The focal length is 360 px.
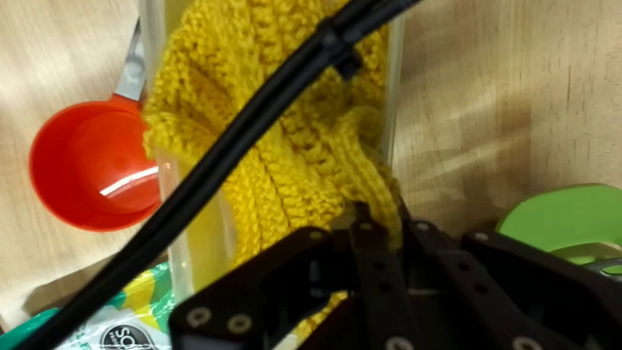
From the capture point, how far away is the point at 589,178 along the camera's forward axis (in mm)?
278

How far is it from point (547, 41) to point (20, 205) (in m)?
0.38

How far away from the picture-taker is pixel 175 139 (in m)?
0.16

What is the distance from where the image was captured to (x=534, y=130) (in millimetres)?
260

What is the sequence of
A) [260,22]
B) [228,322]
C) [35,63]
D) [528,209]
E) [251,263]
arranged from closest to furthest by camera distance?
1. [228,322]
2. [251,263]
3. [260,22]
4. [528,209]
5. [35,63]

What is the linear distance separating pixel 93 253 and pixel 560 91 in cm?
35.5

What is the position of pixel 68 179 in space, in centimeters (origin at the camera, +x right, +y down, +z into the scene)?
(-15.2, 0.2, 22.2)

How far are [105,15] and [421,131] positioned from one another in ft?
0.70

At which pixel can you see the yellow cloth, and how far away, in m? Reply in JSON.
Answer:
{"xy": [291, 182], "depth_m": 0.175}

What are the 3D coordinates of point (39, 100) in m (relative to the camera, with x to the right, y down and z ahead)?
(-0.172, -0.048, 0.225)

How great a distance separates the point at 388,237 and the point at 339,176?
42 mm

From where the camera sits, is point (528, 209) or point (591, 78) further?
point (591, 78)

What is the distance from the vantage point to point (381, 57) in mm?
174

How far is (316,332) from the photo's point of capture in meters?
0.08

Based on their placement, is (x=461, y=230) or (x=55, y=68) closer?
(x=55, y=68)

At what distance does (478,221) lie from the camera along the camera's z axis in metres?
0.28

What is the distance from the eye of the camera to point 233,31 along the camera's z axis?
0.530 ft

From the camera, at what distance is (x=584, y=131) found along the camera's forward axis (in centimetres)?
26.4
